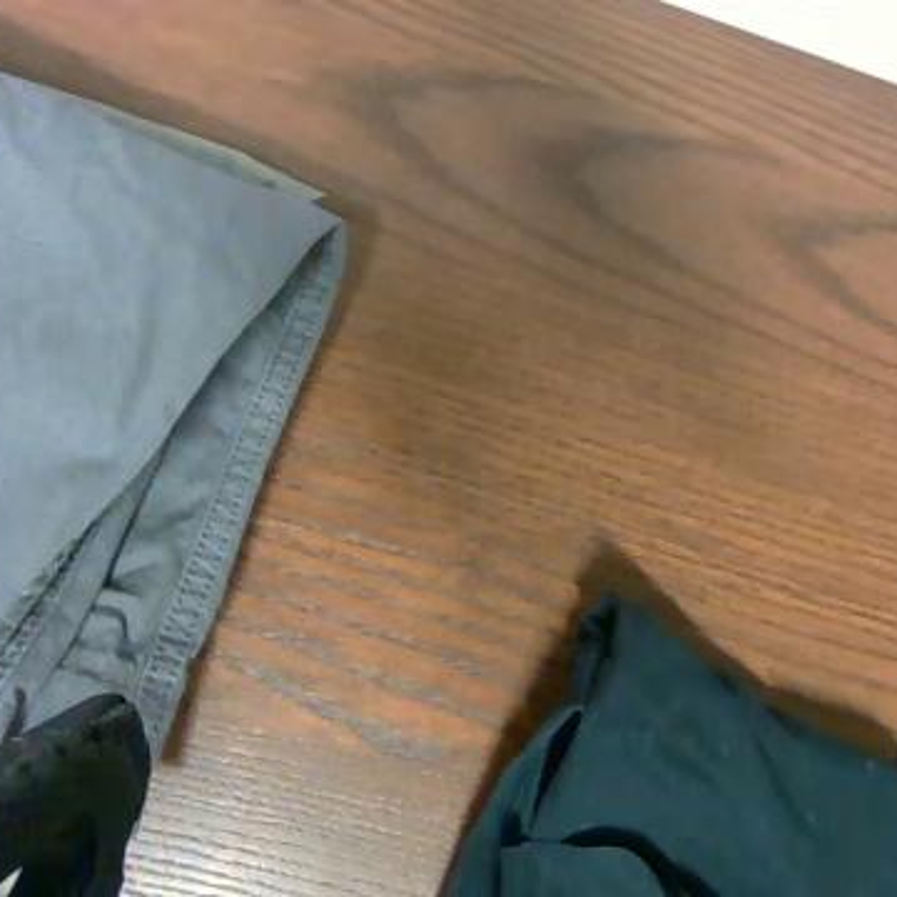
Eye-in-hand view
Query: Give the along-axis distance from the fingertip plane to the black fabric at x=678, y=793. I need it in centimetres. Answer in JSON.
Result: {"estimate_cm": 14.3}
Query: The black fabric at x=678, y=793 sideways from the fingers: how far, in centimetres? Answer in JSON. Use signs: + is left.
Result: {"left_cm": -5.7}
